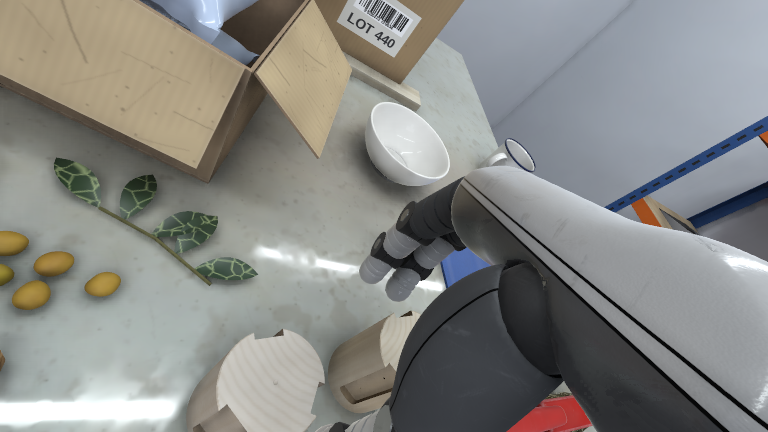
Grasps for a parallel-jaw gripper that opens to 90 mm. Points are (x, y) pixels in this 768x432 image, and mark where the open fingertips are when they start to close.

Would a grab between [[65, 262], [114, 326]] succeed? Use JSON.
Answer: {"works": false, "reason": "blocked"}

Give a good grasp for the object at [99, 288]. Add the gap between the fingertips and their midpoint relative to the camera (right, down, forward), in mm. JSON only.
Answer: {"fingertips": [[90, 267], [116, 307]], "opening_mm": 39, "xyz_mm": [-220, 56, 277]}

